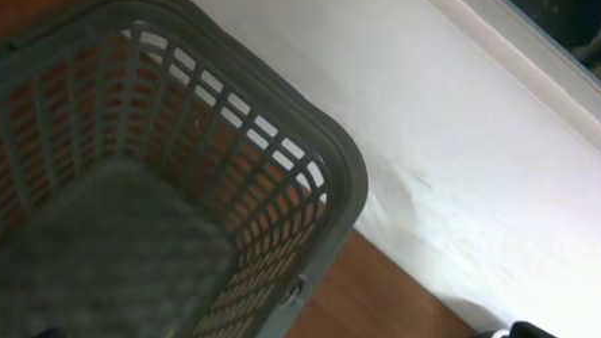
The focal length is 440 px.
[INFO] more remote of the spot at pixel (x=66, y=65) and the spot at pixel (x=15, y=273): the spot at pixel (x=15, y=273)
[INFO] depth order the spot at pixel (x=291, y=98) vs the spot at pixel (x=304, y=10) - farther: the spot at pixel (x=304, y=10)
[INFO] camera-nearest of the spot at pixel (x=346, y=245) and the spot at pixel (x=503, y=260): the spot at pixel (x=503, y=260)
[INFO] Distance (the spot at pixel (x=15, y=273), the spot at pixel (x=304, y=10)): 441 mm
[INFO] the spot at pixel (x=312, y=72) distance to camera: 587 mm
